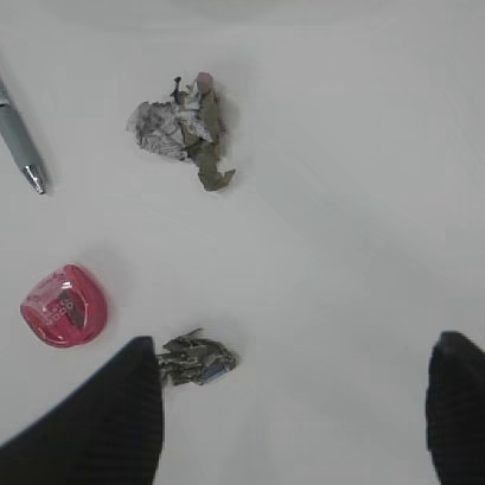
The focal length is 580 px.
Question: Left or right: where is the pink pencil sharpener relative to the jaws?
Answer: Left, I think.

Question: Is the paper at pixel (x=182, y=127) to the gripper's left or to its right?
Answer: I'd say left.

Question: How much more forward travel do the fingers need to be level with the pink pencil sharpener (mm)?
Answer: 167 millimetres along the approach axis.

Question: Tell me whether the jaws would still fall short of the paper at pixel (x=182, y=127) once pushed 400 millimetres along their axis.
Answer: no

